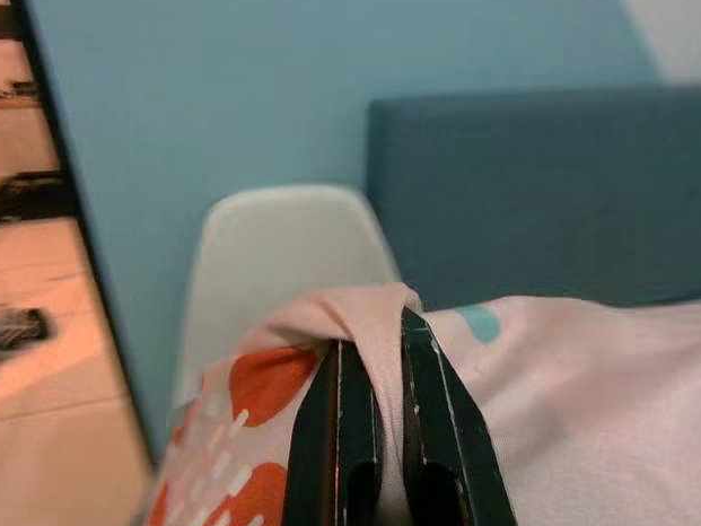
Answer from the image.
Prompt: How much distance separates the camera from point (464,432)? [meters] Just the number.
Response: 0.071

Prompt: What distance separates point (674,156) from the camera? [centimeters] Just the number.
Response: 86.1

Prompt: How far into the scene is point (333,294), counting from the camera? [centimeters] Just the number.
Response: 11.3

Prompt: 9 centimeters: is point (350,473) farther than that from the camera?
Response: No.

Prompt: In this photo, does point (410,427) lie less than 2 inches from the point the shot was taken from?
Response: No.

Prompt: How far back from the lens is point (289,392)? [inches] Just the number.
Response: 4.5

